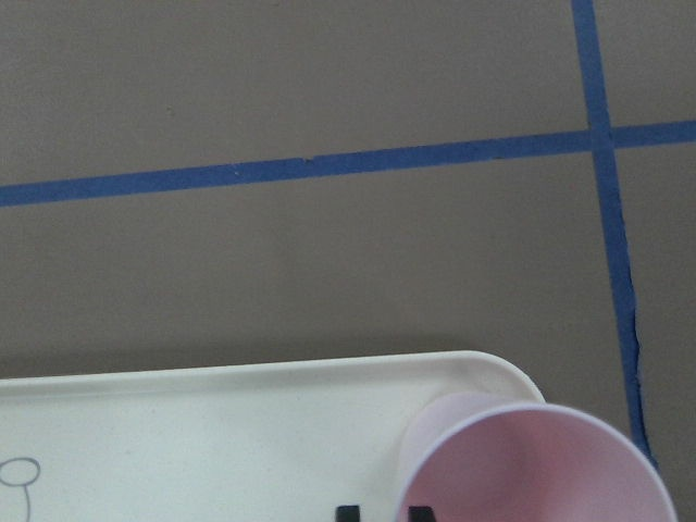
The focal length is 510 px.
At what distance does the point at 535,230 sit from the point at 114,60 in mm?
210

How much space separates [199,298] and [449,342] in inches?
4.44

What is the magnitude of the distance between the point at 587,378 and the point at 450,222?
0.296ft

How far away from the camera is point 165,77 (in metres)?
0.237

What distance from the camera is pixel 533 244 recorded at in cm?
22.6

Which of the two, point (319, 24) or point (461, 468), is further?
point (319, 24)

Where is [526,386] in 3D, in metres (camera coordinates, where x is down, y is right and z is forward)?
(0.051, 0.074, 0.209)

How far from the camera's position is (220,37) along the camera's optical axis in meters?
0.238

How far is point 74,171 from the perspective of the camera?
0.234m

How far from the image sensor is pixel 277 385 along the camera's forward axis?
22.1 centimetres

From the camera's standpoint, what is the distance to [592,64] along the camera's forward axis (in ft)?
0.763

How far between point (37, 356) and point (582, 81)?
0.908ft

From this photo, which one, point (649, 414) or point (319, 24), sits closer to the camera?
point (649, 414)

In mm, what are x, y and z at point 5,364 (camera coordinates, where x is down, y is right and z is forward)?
(45, -154, 226)

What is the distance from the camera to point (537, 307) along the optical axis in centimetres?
22.3

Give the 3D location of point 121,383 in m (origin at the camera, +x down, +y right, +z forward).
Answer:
(0.051, -0.098, 0.218)

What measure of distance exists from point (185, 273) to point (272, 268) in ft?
0.129

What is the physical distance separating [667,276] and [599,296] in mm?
31

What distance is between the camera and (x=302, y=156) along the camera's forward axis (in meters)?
0.232

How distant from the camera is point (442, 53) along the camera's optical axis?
23.5 centimetres
